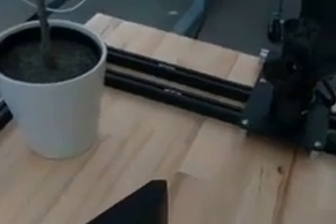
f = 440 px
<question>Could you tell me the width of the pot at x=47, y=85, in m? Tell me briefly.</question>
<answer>Probably around 0.122 metres.</answer>
